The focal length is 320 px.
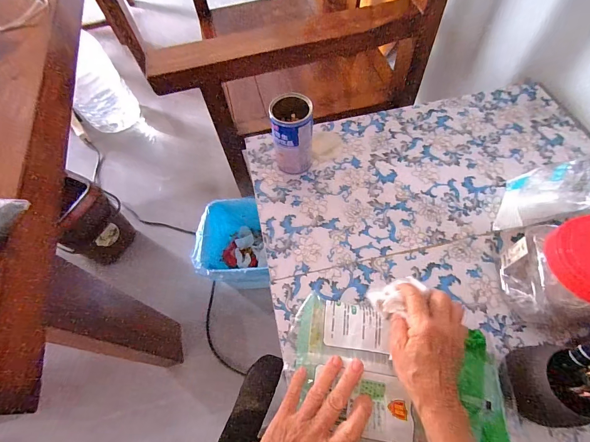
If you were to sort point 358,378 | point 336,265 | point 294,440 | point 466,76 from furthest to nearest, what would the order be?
point 466,76, point 336,265, point 358,378, point 294,440

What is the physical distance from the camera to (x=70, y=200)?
877 mm

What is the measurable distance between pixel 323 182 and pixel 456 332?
1.008ft

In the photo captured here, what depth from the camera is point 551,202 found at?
1.342 feet

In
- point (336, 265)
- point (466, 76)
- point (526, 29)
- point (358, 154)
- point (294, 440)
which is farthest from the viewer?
point (466, 76)

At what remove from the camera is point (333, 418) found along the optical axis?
0.32 m

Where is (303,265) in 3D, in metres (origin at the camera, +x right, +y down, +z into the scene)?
(0.013, 0.067, 0.476)

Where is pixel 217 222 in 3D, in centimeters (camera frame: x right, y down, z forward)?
(-22.6, 0.3, 92.6)

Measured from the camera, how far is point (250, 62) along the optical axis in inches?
25.17

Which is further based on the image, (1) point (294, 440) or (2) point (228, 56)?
(2) point (228, 56)

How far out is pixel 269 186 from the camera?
552 mm

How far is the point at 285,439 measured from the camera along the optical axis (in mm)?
317

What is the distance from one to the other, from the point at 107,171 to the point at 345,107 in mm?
1041

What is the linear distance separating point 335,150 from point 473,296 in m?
0.33

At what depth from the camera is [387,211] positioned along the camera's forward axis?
1.683 ft

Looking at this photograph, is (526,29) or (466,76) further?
(466,76)

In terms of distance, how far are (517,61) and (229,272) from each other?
82.7cm

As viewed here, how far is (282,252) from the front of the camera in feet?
1.60

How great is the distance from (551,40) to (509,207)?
414 millimetres

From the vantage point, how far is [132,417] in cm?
86.2

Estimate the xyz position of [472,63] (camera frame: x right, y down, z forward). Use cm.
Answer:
(45.0, -40.1, 80.4)

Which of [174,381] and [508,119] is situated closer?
[508,119]

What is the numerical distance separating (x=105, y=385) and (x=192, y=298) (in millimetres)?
321
